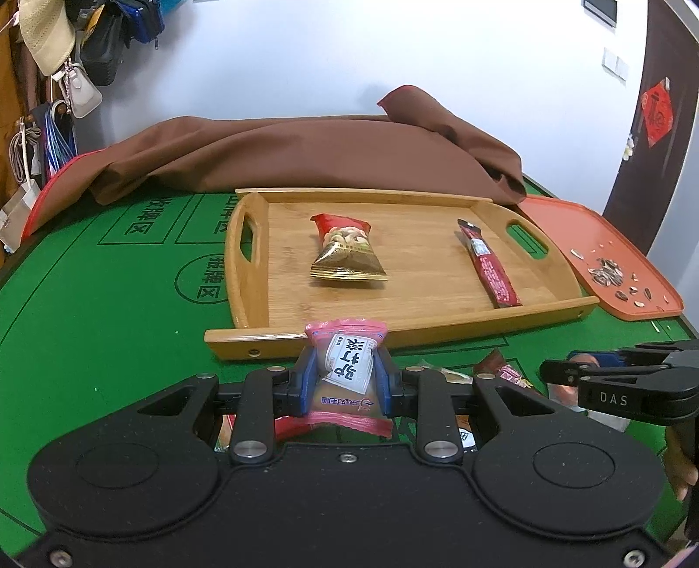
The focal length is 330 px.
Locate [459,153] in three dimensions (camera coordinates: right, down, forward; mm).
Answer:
(208, -230, 557)

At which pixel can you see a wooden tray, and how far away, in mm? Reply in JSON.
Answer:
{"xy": [437, 323], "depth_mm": 230}

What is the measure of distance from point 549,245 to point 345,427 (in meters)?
0.319

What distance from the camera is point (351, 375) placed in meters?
0.136

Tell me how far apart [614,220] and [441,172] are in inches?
51.24

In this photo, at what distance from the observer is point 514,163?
56.2 cm

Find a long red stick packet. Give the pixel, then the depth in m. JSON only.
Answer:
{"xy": [489, 267], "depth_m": 0.311}

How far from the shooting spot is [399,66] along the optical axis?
808 millimetres

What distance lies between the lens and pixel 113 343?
20.5 cm

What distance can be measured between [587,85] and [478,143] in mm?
816

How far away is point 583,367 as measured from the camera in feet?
0.573

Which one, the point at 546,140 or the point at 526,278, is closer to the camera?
the point at 526,278

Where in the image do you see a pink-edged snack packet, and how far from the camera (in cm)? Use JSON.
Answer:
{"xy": [347, 363], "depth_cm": 14.0}

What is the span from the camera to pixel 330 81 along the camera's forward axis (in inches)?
32.26

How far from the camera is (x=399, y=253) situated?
1.100 feet

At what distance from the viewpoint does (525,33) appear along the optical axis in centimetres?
72.8

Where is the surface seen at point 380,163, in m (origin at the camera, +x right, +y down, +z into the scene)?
(0.048, -0.170, 0.472)

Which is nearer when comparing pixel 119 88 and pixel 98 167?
pixel 98 167

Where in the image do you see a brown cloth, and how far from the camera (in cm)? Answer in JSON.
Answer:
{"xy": [306, 149], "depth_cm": 44.0}

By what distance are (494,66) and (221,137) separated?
89.5cm

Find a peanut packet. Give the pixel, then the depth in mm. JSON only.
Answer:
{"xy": [345, 254], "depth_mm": 272}

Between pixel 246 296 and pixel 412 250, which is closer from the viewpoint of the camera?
pixel 246 296
